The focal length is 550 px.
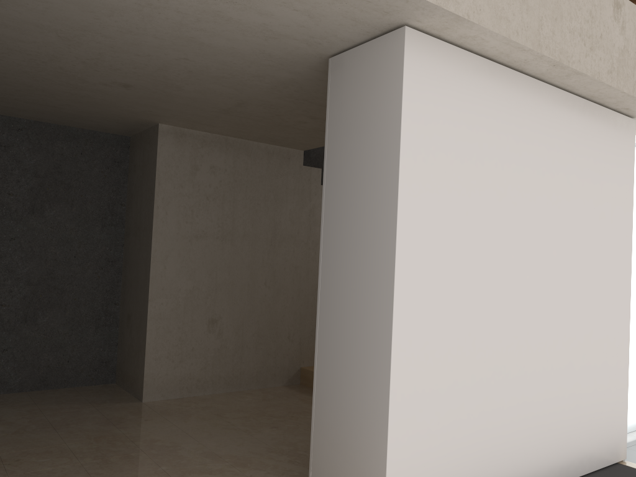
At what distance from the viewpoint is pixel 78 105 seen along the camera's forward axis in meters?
4.49

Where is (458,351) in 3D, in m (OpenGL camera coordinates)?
(0.73, -0.59, -2.87)

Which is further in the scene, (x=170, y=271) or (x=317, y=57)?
(x=170, y=271)

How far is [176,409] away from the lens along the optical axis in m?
4.71

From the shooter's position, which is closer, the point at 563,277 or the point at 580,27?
the point at 580,27

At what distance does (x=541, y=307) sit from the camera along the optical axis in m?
3.32

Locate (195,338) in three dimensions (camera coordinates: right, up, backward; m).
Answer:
(-1.15, -0.94, -5.18)

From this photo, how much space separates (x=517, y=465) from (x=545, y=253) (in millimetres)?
1250

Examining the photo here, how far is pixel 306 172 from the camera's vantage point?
5.94 m

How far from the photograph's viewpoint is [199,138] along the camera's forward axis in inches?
205

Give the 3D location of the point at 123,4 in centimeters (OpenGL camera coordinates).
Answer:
(-92, 110, -259)

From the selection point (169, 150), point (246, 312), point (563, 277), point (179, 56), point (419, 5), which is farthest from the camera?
point (246, 312)

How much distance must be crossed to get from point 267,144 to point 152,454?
317 centimetres

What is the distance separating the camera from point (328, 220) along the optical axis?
119 inches

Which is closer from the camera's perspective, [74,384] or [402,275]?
[402,275]

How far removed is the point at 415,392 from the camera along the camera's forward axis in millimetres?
2673

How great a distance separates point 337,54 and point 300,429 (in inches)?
112

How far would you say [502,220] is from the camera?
10.1ft

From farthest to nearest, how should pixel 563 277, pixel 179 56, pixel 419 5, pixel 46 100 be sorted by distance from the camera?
1. pixel 46 100
2. pixel 563 277
3. pixel 179 56
4. pixel 419 5

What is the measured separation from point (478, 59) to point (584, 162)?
47.1 inches

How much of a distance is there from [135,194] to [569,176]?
12.7 ft

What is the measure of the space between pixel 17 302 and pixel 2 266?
0.36 metres

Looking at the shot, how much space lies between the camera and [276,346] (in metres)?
5.71
